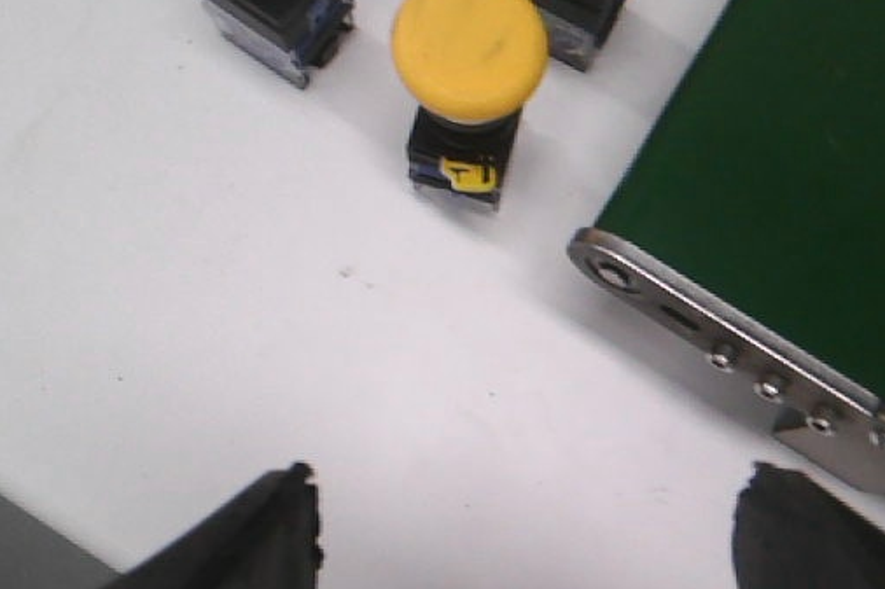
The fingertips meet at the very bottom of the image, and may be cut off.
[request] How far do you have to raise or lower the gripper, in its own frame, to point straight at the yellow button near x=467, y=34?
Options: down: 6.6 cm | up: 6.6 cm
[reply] up: 6.6 cm
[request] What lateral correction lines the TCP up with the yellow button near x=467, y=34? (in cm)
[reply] Left: 1.3 cm
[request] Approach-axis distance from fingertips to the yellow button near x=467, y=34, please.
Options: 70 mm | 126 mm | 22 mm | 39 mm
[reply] 126 mm
